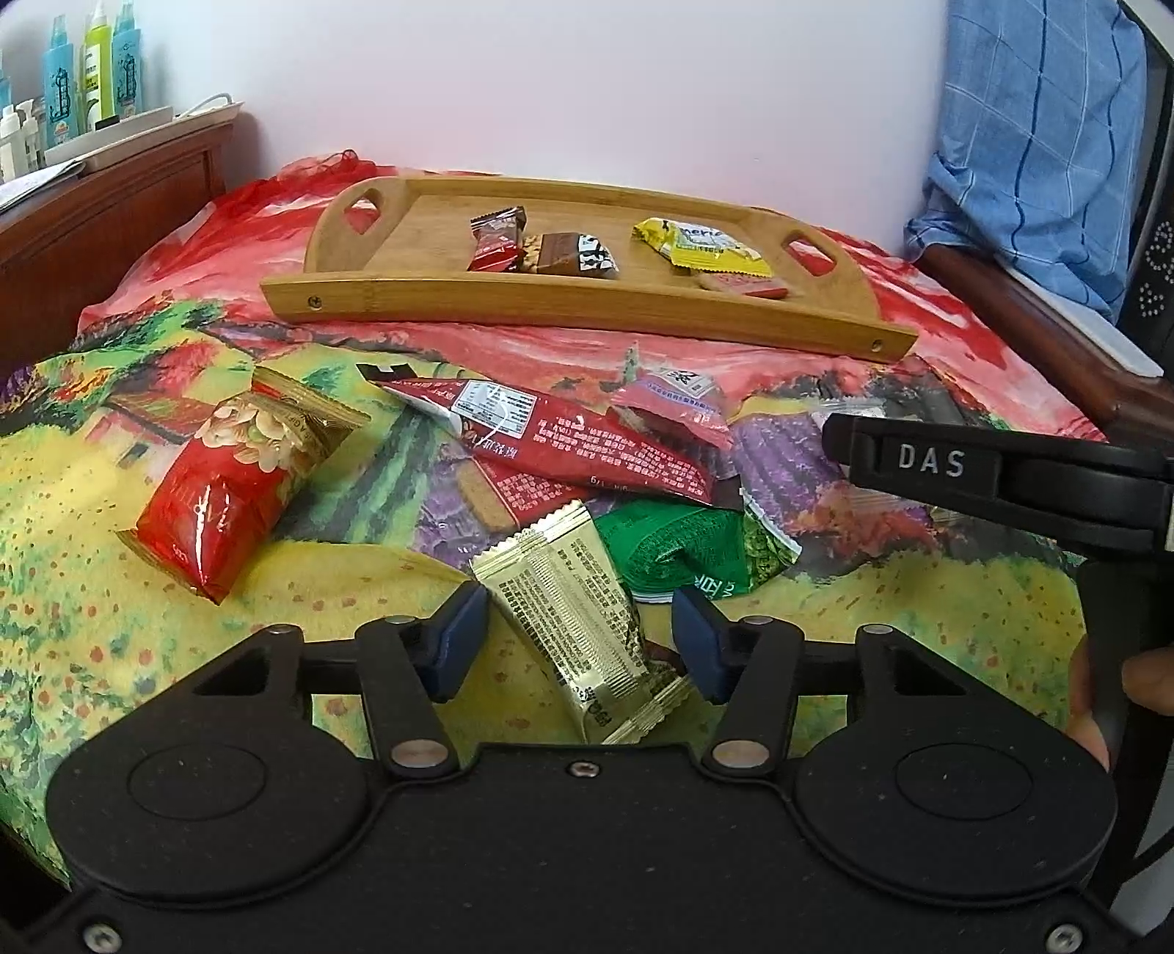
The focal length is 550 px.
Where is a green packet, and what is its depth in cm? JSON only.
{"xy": [674, 544], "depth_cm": 16.3}
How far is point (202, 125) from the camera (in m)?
0.436
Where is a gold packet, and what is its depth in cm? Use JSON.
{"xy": [580, 609], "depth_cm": 13.9}
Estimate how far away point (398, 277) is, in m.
0.250
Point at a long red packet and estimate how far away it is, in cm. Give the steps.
Location: (580, 446)
Endpoints: (533, 475), (556, 397)
Apparent span = √((556 - 533)² + (475 - 397)²) = 81 px
True span ≈ 3.1 cm
Depth = focal length · true span / apparent span = 550 · 3.1 / 81 = 21.0 cm
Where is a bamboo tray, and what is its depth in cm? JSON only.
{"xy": [514, 307], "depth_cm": 26.8}
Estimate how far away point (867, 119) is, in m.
0.565
